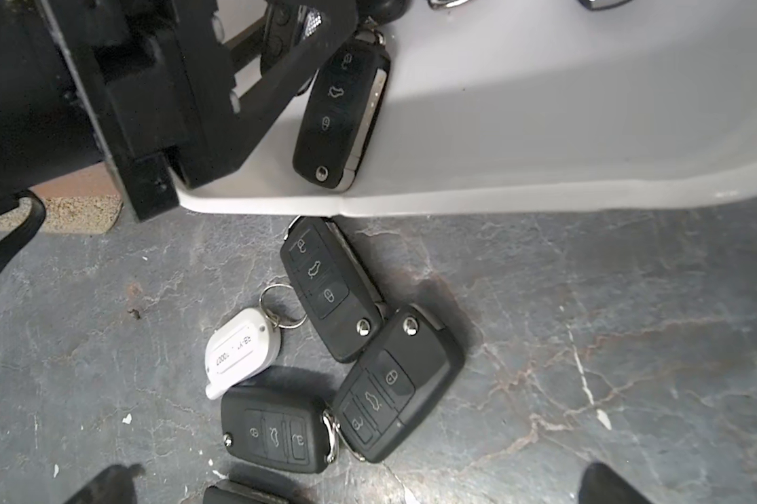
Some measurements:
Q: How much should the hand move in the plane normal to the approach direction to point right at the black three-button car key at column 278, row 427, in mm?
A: Left 39 millimeters / down 92 millimeters
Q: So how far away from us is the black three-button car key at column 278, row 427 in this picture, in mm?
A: 215 millimeters
